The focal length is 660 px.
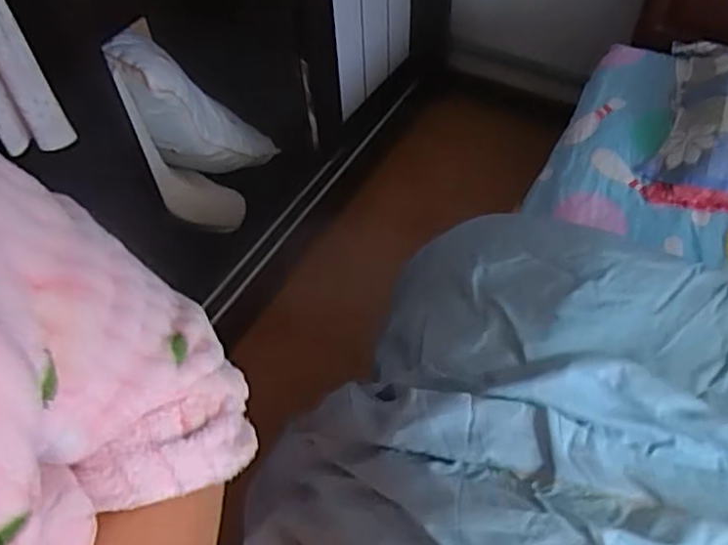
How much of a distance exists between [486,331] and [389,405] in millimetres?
215

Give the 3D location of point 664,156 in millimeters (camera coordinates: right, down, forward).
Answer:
(540, -208, 1115)

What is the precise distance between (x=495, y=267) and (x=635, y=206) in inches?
12.79

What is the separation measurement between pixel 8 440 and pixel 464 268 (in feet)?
2.587

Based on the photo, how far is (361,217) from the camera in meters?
1.768

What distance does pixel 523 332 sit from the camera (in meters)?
0.803

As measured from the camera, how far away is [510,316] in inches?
32.63

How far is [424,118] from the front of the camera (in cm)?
183.2

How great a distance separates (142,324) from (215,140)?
3.586 feet

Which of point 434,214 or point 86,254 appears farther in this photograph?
point 434,214

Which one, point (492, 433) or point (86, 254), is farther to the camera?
point (492, 433)

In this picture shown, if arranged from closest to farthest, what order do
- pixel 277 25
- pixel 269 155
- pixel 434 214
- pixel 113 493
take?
pixel 113 493
pixel 277 25
pixel 269 155
pixel 434 214

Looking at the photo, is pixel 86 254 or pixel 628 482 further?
pixel 628 482

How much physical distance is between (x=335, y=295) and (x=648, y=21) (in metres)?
0.991

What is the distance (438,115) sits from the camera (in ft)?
6.042

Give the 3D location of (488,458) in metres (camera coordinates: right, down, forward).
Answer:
(0.113, 0.162, 0.592)

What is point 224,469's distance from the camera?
346 millimetres

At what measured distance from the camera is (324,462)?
2.246ft

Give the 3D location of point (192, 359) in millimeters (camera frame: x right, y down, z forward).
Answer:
(-81, 41, 338)

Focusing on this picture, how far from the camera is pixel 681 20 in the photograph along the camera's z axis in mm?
1311

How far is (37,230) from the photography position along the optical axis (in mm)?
257

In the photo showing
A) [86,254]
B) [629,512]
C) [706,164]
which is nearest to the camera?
[86,254]

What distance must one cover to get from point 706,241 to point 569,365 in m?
0.538
